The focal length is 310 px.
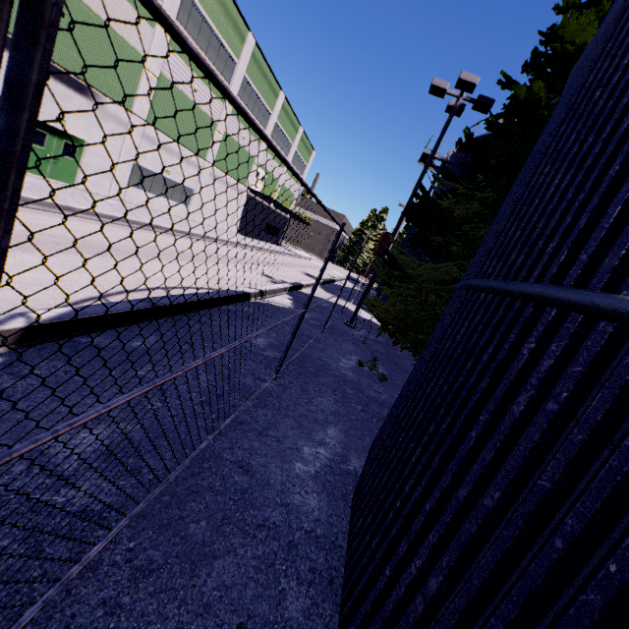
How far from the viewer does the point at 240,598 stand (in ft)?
7.89

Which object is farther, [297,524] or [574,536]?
[297,524]

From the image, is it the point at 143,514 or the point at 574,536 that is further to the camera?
the point at 143,514

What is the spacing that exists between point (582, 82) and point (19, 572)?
19.6 ft

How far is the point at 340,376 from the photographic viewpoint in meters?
7.68

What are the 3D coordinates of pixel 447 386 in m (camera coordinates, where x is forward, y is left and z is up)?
(2.64, -1.12, -0.61)

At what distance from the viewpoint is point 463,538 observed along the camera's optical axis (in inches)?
66.3

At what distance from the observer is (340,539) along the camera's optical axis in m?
3.29

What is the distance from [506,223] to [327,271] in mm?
40560

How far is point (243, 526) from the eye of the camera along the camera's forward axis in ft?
9.72

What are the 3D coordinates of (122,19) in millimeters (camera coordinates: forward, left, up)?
(15742, 9617, 14783)

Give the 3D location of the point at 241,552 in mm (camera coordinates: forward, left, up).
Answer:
(2727, 635, -2066)

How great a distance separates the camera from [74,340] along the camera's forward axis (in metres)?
5.04

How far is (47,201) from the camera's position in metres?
11.1

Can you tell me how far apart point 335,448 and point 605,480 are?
396 centimetres

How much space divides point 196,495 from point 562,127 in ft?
16.1

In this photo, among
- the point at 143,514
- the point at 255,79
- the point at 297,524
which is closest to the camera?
the point at 143,514

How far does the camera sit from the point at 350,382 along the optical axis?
24.9ft

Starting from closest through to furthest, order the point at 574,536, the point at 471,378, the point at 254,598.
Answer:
the point at 574,536, the point at 471,378, the point at 254,598

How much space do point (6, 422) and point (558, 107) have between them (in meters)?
7.04

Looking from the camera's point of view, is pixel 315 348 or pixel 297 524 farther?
pixel 315 348

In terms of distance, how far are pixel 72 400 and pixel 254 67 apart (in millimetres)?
31731

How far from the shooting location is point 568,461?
132 centimetres
